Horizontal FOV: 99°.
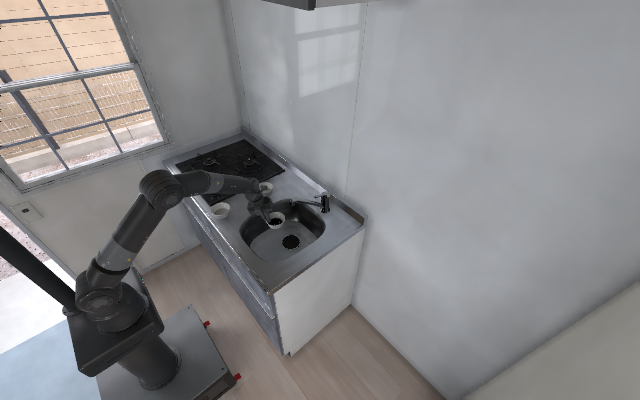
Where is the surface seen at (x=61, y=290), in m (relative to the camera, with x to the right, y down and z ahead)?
(-0.916, 0.321, 0.974)

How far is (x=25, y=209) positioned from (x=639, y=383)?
2238 mm

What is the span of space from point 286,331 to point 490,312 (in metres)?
0.945

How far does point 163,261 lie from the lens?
84.99 inches

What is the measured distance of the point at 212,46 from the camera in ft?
5.233

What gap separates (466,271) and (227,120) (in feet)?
5.523

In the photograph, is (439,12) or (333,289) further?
(333,289)

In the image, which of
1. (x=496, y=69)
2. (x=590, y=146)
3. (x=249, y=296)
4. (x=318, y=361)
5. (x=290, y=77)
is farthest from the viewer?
(x=318, y=361)

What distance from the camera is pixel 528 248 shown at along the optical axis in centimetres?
83.0

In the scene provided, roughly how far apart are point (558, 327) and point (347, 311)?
49.17 inches

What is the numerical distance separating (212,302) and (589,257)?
1.994 metres

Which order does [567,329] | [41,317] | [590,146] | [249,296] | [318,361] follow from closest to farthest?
[590,146]
[567,329]
[249,296]
[318,361]
[41,317]

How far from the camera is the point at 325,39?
1.071 m

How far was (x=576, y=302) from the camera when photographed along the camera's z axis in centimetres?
79.3

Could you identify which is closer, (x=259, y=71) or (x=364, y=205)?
(x=364, y=205)

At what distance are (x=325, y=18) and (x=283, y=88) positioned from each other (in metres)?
0.463

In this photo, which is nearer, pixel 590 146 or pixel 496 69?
pixel 590 146

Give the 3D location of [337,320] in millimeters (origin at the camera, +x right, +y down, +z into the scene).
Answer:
(119, 819, 1871)

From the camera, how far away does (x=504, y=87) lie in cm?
69.7

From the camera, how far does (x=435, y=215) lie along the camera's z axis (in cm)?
104.1

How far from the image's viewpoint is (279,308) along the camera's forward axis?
48.66 inches

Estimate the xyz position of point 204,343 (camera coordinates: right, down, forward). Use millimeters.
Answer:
(-614, 763, 1463)

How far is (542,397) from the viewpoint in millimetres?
681
